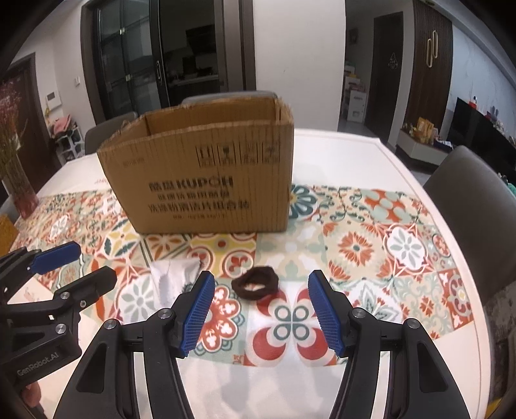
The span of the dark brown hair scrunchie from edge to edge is 0.049 metres.
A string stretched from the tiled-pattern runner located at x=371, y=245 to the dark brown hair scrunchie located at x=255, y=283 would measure 0.169 metres.
